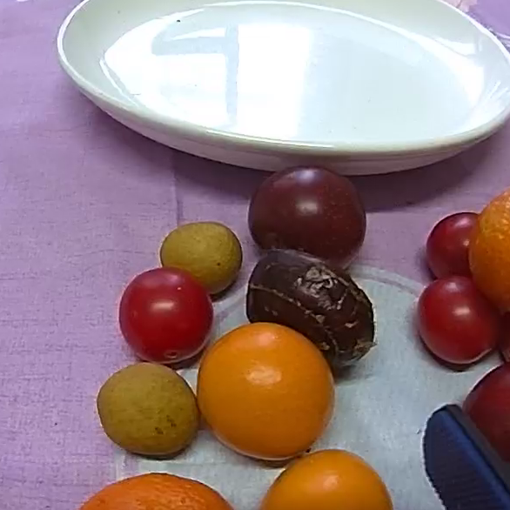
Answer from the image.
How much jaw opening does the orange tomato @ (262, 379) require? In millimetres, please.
About 38 millimetres, judging by the image.
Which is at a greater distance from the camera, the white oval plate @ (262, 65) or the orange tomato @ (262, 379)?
The white oval plate, by depth.
